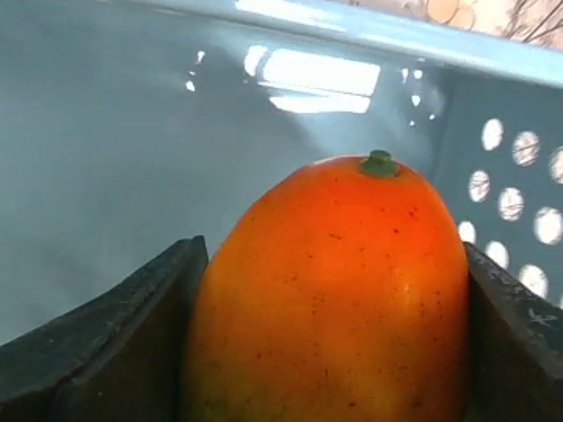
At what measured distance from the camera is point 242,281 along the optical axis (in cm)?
10.6

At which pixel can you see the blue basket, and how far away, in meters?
(294, 16), 0.099 meters

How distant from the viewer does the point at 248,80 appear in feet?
0.599

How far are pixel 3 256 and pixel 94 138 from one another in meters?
0.040

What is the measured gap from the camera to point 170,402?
0.116 m

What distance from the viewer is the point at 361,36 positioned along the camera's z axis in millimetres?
102

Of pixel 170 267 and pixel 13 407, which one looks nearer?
pixel 13 407

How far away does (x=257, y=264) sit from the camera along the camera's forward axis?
10.6cm

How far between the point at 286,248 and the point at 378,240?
0.047ft

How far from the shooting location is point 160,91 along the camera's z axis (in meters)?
0.179

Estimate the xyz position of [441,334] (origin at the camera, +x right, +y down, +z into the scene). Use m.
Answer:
(0.025, 0.019, 0.104)

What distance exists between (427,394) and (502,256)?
3.06 inches

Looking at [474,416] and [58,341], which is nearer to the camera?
[58,341]

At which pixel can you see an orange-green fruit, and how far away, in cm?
(325, 338), 9.8 cm

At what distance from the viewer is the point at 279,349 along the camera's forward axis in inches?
3.92

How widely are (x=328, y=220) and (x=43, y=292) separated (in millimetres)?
114

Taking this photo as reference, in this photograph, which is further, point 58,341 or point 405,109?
point 405,109

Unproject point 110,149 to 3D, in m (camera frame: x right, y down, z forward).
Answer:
(-0.045, -0.016, 0.181)

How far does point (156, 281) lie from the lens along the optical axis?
0.117m
